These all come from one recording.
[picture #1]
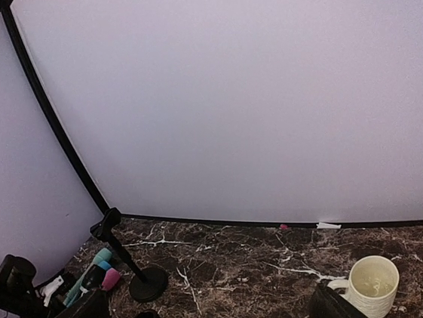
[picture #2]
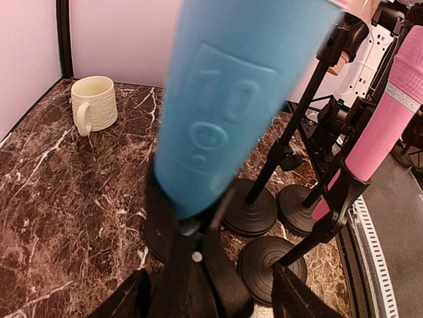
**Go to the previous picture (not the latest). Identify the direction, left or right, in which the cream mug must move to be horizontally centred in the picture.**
Left

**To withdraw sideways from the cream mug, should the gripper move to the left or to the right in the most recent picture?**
Right

